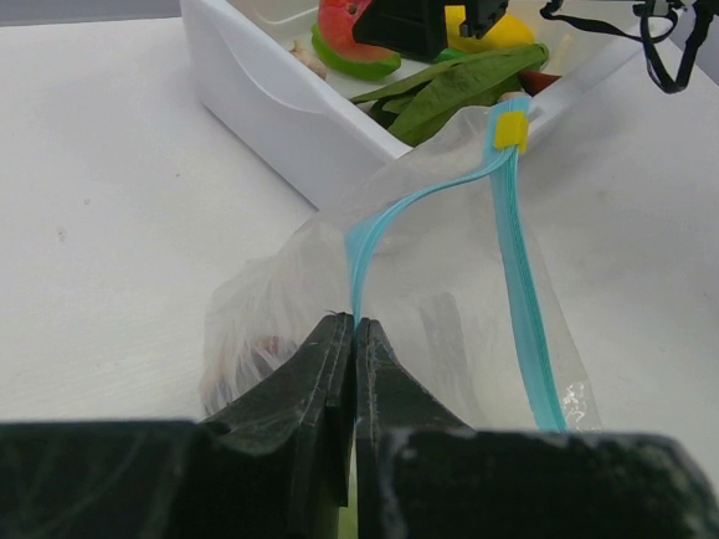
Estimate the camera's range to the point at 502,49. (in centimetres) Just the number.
58.2

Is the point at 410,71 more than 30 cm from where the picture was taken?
yep

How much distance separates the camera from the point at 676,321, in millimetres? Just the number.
482

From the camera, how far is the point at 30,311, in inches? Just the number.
14.8

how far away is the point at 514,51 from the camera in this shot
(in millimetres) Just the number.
583

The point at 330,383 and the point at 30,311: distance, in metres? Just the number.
0.357

